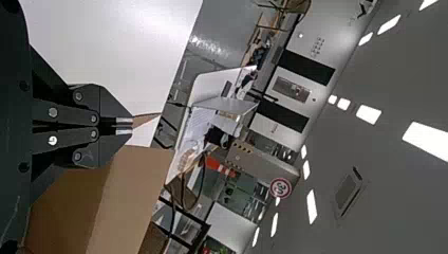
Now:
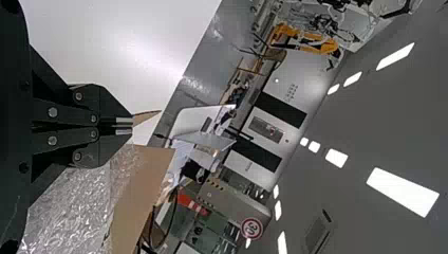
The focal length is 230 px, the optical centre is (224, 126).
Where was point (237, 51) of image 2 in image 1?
[255, 6]
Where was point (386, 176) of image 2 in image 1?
[424, 130]
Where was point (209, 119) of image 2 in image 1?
[229, 83]
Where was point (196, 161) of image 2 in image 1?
[218, 127]
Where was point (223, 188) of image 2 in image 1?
[250, 151]
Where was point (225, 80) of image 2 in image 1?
[245, 41]
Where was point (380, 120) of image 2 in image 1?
[422, 68]
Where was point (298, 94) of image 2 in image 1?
[325, 49]
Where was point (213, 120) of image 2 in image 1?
[234, 83]
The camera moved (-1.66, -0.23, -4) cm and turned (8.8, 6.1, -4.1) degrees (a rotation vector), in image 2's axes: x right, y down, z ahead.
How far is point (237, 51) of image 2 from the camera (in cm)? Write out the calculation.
Same point in image 1: (255, 6)
Lens distortion: small
Corrected for the turn = (255, 6) rotated by (-8.8, -6.1, 4.1) degrees = (236, 50)
Shift in x = 236 - 237 = -1 px, too small to triangulate
Estimated depth: about 395.4 cm
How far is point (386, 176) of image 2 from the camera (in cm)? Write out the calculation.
Same point in image 1: (424, 130)
Lens distortion: small
Corrected for the turn = (424, 130) rotated by (-8.8, -6.1, 4.1) degrees = (386, 177)
Shift in y = 177 - 176 = 1 px, too small to triangulate
Estimated depth: about 290.1 cm
